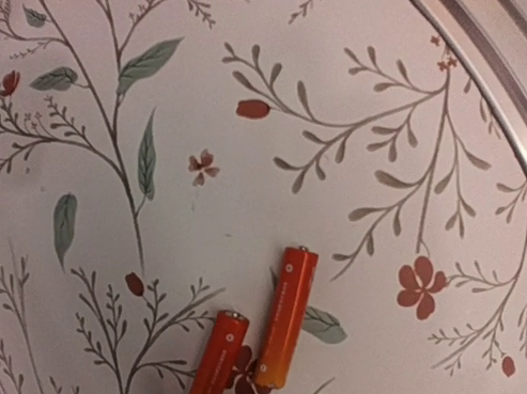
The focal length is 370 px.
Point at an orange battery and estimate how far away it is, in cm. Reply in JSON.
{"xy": [289, 303], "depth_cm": 10.5}
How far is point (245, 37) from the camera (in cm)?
11.5
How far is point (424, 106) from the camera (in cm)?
10.5
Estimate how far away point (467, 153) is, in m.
0.102
